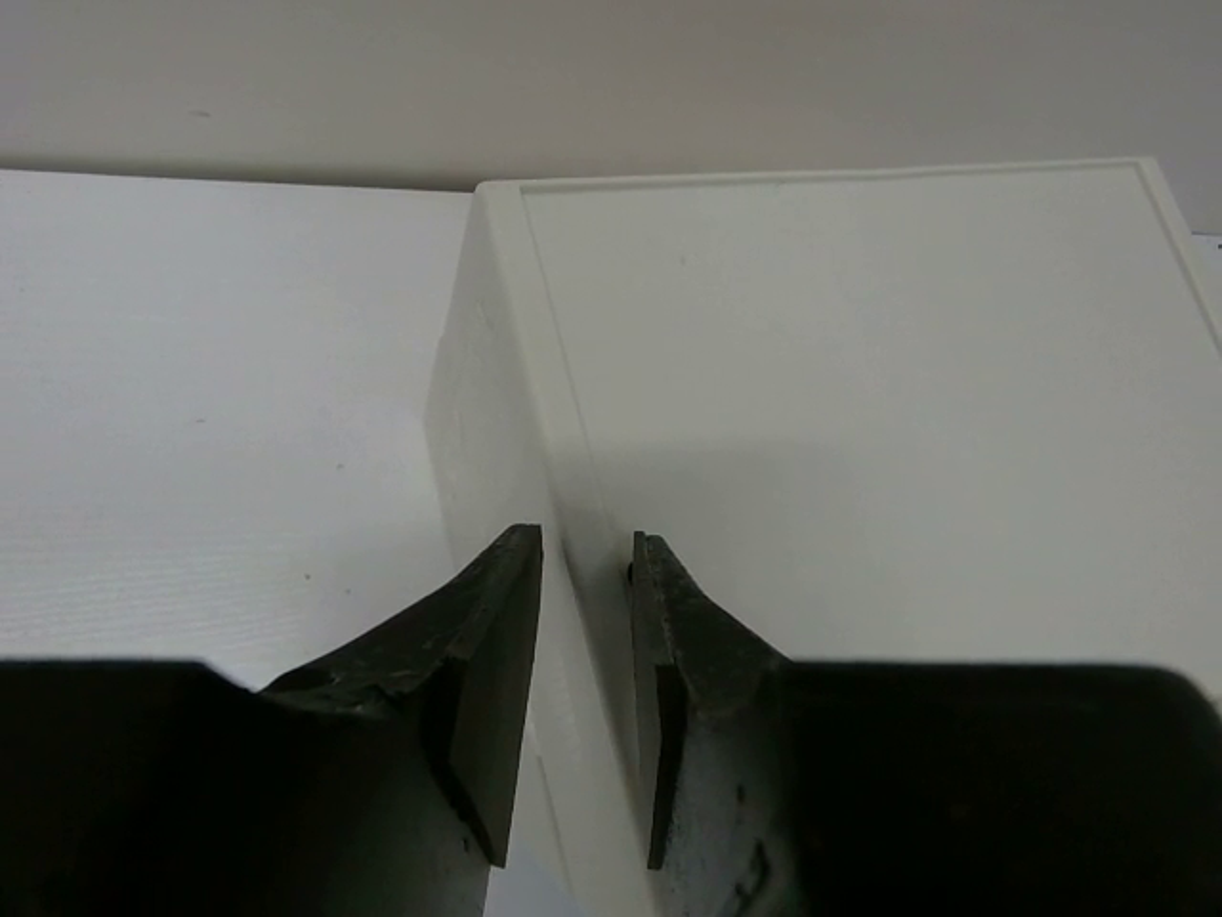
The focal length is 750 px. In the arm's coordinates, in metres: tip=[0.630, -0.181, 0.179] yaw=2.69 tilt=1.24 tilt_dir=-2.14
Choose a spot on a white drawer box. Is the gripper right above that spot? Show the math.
White drawer box: at (909, 405)
Spot straight below the gripper: (580, 549)
Gap right in the image: about 0.081 m
Gap up in the image: about 0.040 m
Image right, in the arm's axes = (cos(yaw), sin(yaw)) = (cos(2.69), sin(2.69)) = (-0.900, 0.436)
Image up, in the arm's axes = (-sin(yaw), cos(yaw)) = (-0.436, -0.900)
Move = gap right * image right + gap up * image up = 0.081 * (-0.900, 0.436) + 0.040 * (-0.436, -0.900) = (-0.090, -0.001) m
Goal = tip + move = (0.630, -0.181) + (-0.090, -0.001) = (0.540, -0.182) m
Length of the move = sqrt((-0.090)^2 + (-0.001)^2) = 0.090 m
Lined up (within 0.02 m)? 0.090 >= 0.02, so no
